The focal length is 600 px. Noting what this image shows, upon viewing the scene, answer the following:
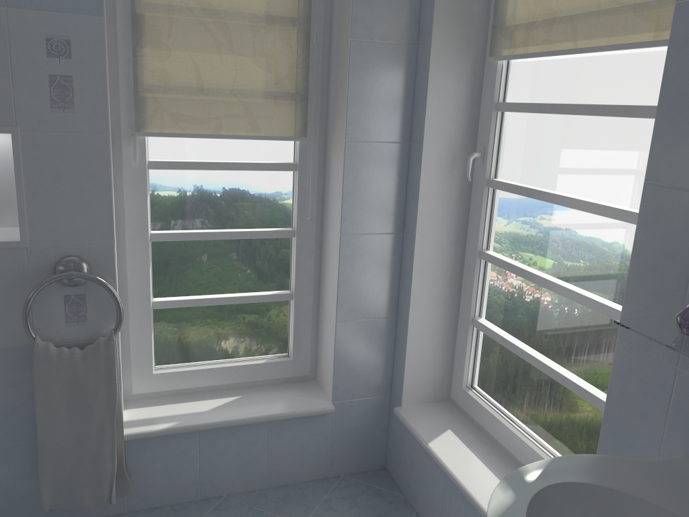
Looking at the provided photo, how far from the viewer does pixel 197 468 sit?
86.3 inches

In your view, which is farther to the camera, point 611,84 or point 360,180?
point 360,180

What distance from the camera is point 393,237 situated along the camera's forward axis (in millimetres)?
2229

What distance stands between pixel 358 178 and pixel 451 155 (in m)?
0.34

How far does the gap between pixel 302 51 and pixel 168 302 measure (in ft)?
3.38

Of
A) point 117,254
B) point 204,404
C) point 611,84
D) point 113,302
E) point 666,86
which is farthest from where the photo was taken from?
point 204,404

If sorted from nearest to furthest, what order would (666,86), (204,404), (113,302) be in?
(666,86) < (113,302) < (204,404)

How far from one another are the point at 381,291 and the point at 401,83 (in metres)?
0.76

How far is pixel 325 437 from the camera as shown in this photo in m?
2.35

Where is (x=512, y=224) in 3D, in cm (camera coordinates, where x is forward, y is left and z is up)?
(195, -55, 11)

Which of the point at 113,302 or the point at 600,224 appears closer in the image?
the point at 600,224

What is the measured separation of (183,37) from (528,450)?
1.74 meters

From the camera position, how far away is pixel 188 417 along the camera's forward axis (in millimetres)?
2158

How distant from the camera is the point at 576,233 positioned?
1.67m

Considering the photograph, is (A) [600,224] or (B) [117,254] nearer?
(A) [600,224]

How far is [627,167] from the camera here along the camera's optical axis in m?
1.50

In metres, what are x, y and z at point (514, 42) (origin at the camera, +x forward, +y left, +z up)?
(1.85, -0.53, 0.67)

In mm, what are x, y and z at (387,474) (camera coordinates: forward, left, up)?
(2441, -175, -885)

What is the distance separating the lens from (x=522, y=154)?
1887mm

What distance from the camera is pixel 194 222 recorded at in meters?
2.17

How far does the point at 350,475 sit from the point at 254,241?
3.37 ft

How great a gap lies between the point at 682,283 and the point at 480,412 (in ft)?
3.77

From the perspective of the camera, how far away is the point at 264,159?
220 cm
